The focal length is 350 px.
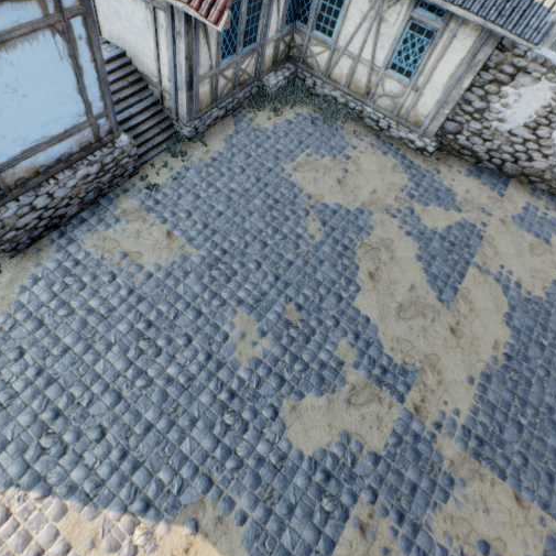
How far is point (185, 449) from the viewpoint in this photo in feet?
18.5

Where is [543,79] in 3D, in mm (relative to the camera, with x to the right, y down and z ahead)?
(6179, -4668, 8614)

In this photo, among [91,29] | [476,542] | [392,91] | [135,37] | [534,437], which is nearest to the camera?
[91,29]

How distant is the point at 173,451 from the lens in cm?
559

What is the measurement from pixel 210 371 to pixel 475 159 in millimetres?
9705

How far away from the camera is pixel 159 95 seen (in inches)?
333

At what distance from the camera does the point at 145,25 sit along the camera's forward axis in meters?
7.20

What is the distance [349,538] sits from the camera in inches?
219

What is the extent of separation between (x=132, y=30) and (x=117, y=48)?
82 cm

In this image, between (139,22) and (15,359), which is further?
(139,22)

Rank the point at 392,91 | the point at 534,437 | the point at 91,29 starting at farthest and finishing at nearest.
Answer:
the point at 392,91, the point at 534,437, the point at 91,29

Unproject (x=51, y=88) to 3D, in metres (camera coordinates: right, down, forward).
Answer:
(-3.74, -3.12, 5.42)

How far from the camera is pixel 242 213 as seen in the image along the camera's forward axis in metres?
8.19

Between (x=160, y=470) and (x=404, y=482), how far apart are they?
13.1 ft

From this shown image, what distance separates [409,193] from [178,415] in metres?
7.85

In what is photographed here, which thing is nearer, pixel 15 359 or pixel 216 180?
pixel 15 359

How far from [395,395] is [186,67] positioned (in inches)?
316

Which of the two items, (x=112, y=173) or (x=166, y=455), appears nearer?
(x=166, y=455)

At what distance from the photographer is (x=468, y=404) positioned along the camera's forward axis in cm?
705

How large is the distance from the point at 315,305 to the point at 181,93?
230 inches

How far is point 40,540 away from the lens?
4.73m

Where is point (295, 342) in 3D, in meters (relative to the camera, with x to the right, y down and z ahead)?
(0.31, 1.25, 6.91)

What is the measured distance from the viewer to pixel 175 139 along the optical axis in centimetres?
877
